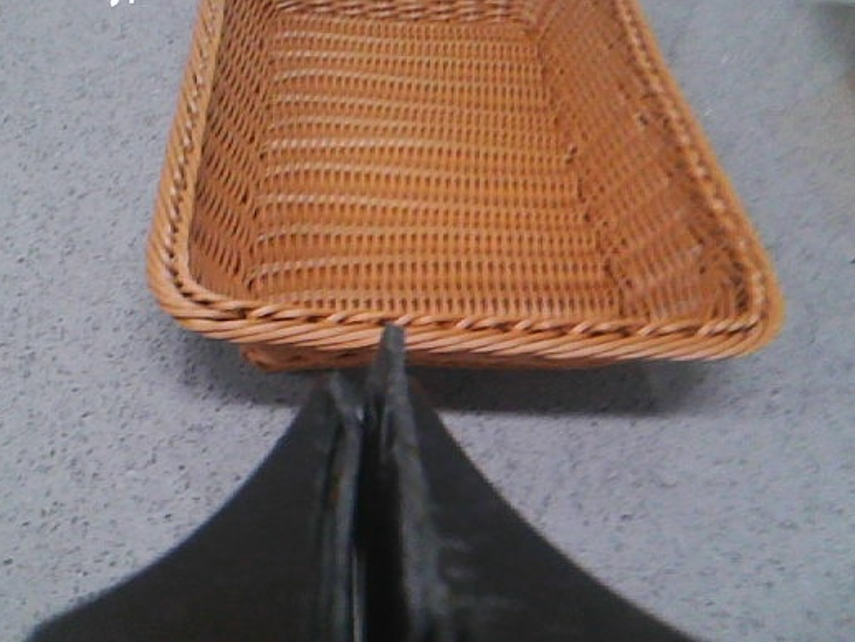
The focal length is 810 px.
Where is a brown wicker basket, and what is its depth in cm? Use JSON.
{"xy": [435, 134], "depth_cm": 45.0}
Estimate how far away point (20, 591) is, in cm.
27.7
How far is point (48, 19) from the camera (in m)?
0.517
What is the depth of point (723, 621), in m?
0.292
